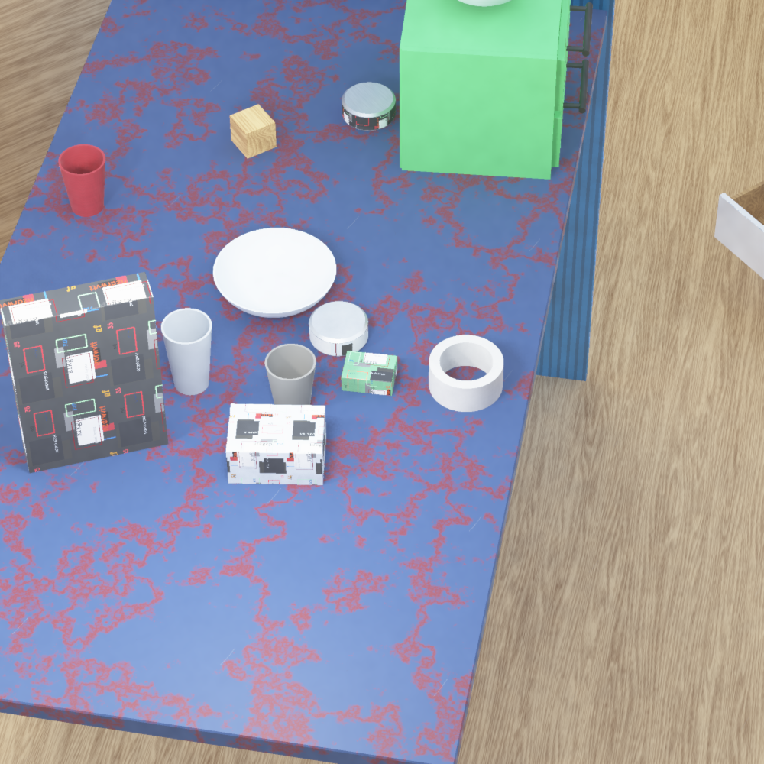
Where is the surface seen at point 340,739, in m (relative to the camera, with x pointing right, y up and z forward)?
(-0.052, -0.448, 3.131)

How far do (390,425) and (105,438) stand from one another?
39.8 centimetres

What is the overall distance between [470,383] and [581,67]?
698 mm

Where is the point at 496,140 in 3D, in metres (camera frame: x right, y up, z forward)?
(0.175, 0.367, 3.805)

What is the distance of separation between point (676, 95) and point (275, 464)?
7.335 ft

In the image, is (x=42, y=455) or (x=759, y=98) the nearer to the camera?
(x=42, y=455)

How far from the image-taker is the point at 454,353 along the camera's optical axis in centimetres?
355.3

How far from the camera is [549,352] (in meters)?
4.742

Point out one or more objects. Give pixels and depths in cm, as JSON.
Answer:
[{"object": "block", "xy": [253, 131], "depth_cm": 385.6}, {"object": "bowl", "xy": [274, 272], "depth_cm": 370.7}]

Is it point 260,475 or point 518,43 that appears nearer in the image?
point 260,475

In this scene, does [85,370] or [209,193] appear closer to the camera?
[85,370]

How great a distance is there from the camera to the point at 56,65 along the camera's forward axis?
4653 mm

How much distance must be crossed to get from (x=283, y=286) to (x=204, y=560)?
527 mm

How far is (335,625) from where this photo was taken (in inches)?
128.16

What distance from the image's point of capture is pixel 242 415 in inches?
134.78

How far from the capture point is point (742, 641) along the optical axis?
14.263ft

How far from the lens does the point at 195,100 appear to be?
398.7 cm

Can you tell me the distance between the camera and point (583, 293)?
4615 millimetres
